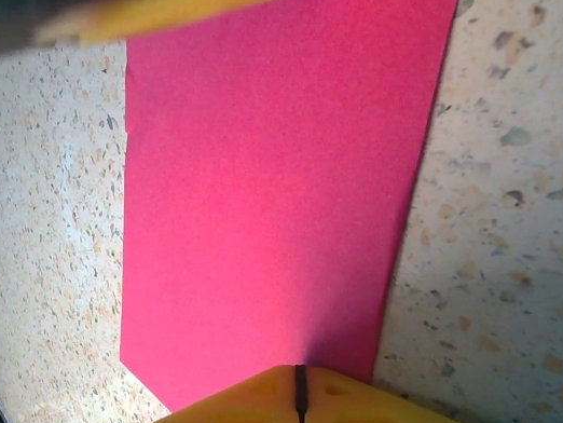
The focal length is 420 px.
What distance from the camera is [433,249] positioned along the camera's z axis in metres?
0.069

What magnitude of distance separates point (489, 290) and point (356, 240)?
2.5 cm

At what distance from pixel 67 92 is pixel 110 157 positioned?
1.51 inches

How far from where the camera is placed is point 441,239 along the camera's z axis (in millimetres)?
68

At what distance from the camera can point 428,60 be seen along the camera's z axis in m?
0.065

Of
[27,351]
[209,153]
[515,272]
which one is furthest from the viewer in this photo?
[27,351]

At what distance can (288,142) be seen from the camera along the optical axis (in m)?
0.088

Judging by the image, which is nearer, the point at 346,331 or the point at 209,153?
the point at 346,331

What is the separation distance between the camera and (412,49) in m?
0.067

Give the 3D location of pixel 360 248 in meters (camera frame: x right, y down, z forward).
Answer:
(0.015, 0.007, 0.078)

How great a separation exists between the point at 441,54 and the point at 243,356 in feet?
0.271

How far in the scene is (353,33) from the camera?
0.074m

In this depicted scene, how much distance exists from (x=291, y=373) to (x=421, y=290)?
3.1cm

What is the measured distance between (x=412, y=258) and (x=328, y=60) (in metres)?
0.039

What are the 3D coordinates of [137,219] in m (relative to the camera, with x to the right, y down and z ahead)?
(-0.046, 0.003, 0.136)

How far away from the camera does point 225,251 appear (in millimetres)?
107

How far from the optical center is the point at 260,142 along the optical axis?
93 mm

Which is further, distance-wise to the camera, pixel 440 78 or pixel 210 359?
pixel 210 359

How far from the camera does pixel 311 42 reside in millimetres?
81

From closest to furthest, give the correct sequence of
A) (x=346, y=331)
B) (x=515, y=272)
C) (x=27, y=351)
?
(x=515, y=272) → (x=346, y=331) → (x=27, y=351)

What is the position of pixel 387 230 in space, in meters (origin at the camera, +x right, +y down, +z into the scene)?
(0.019, 0.003, 0.074)
